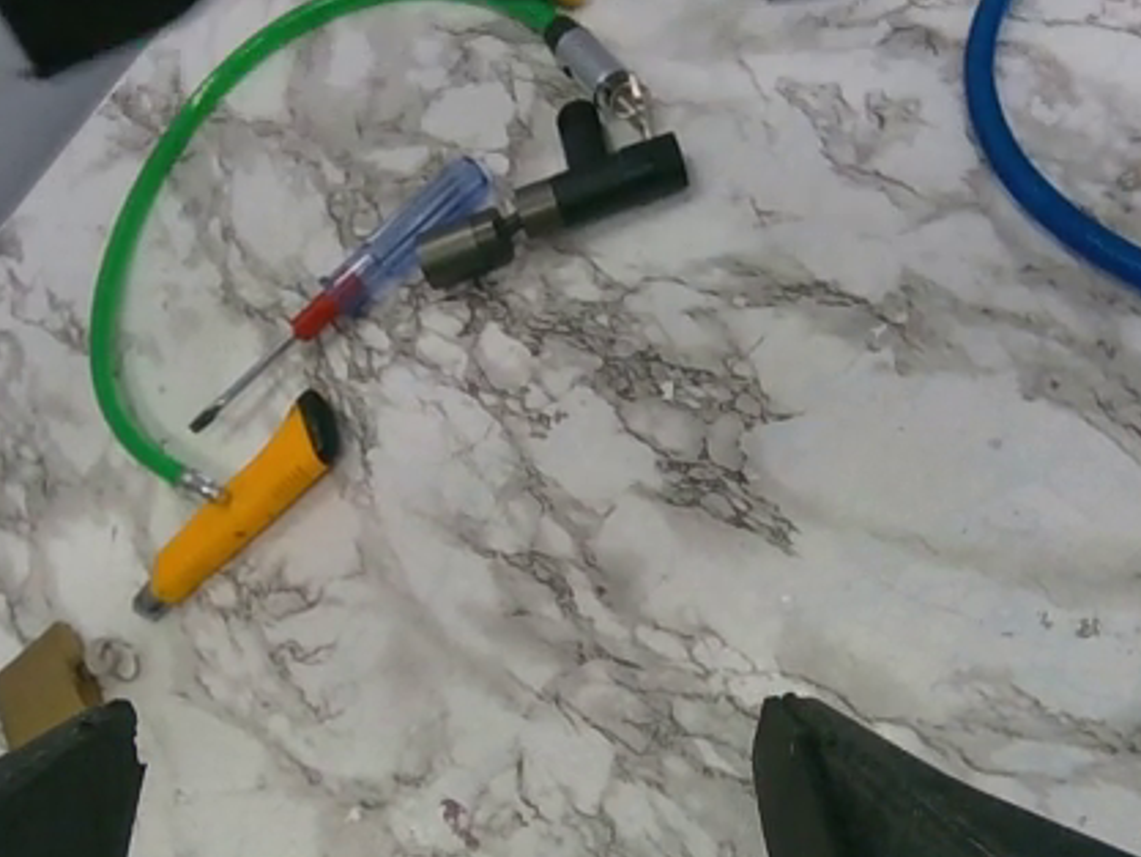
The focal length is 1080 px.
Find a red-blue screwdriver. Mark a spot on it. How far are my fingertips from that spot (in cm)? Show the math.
Where the fingertips would meet: pixel (453, 724), depth ~ 14.9 cm
Red-blue screwdriver: pixel (381, 261), depth ~ 52.8 cm
Ahead = object depth - fingertip depth = 52.8 - 14.9 = 37.9 cm
Right of the fingertips ~ -5.0 cm
Down from the fingertips ~ -17.7 cm
Distance = sqrt(ahead**2 + right**2 + down**2) = sqrt(37.9**2 + (-5.0)**2 + (-17.7)**2) = 42.1 cm
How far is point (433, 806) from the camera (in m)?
0.445
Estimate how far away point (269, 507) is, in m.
0.510
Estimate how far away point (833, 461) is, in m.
0.415
